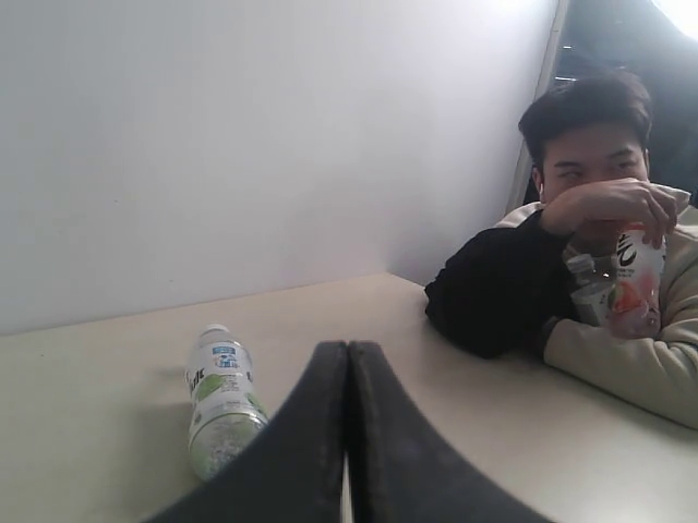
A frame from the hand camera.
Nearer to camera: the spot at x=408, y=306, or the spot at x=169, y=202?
spot at x=169, y=202
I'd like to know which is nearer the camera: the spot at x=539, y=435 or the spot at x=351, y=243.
spot at x=539, y=435
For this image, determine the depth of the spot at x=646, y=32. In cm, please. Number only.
133
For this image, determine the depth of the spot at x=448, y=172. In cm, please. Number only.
122
